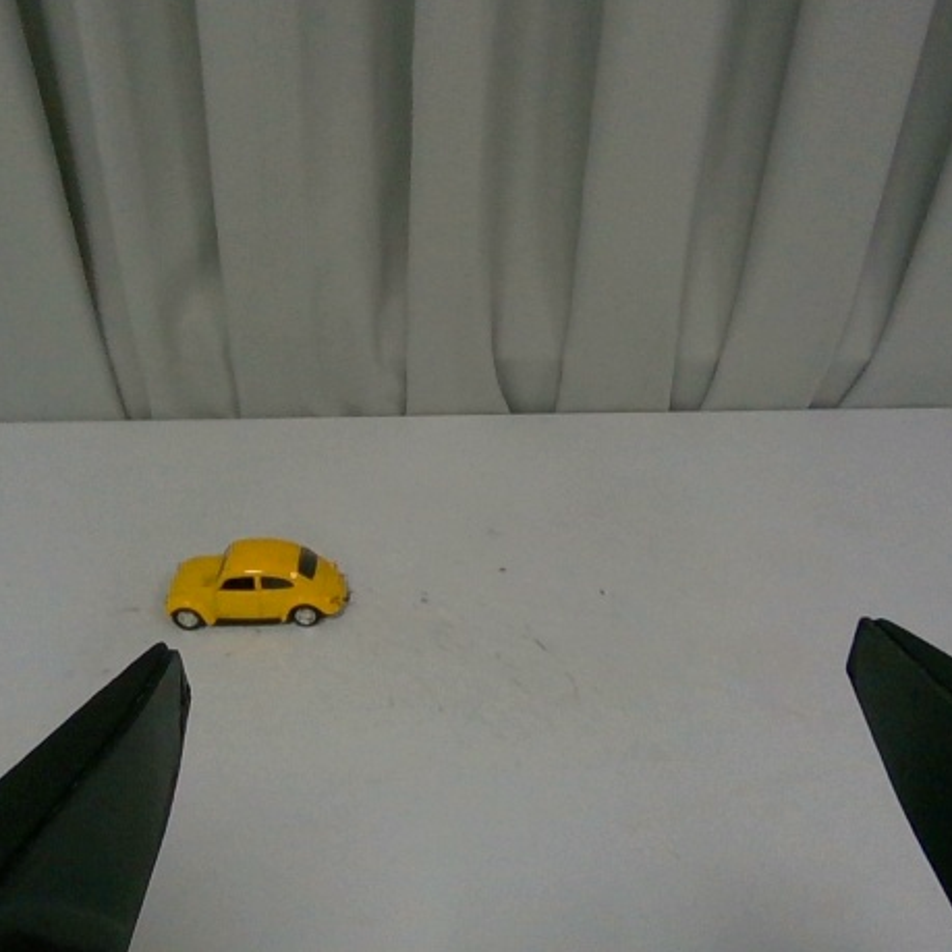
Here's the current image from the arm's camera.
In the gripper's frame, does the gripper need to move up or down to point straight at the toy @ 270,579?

down

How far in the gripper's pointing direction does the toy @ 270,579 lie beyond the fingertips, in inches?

11.3 in

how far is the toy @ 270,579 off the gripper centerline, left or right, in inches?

3.5 in to the left

